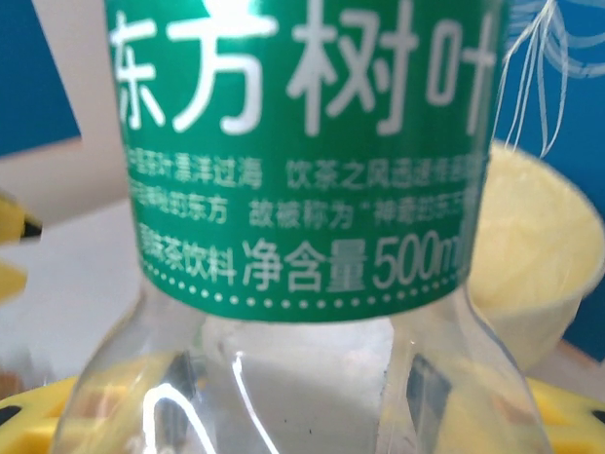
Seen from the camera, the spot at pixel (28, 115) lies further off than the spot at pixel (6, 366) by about 157 mm.
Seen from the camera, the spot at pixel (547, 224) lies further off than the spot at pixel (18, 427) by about 254 mm.
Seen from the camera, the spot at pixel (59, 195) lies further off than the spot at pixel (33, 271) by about 127 mm.
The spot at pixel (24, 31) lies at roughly 591 mm from the camera.
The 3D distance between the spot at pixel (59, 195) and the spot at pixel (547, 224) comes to 815 mm.
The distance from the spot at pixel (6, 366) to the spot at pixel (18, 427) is 577 mm.
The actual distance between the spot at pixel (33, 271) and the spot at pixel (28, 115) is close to 269 mm.
